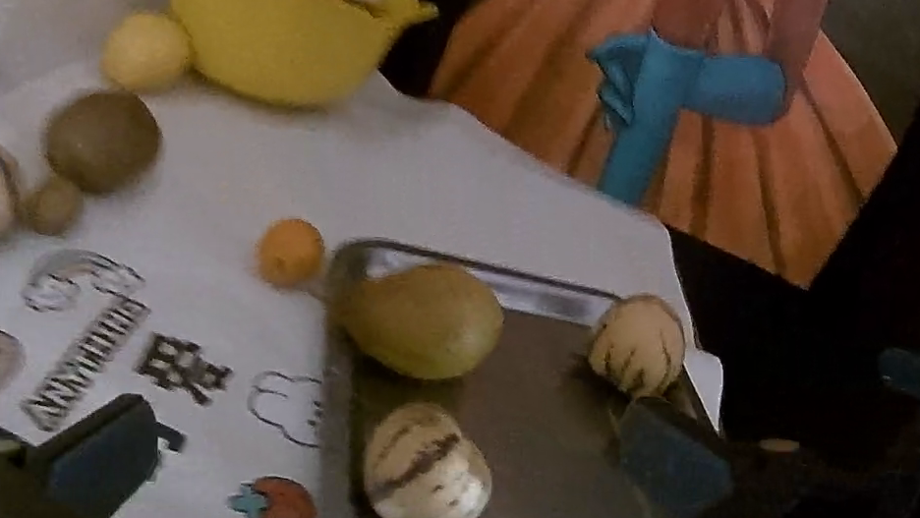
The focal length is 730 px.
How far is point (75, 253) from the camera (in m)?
0.326
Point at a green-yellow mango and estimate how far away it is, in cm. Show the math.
Position in the image: (423, 321)
Edge pixels: (356, 279), (488, 354)
Size in the image = √((488 − 356)² + (354 − 279)²) = 152 px
Actual size ≈ 7.0 cm
Depth = focal length × actual size ÷ size in the image = 730 × 7.0 ÷ 152 = 33.6 cm
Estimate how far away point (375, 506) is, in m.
0.250
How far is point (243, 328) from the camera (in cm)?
33.1
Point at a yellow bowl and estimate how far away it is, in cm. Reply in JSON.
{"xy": [285, 36], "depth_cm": 49.1}
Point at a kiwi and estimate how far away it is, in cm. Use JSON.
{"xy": [103, 140], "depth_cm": 35.6}
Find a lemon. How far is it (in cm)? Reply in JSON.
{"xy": [147, 51], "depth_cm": 47.1}
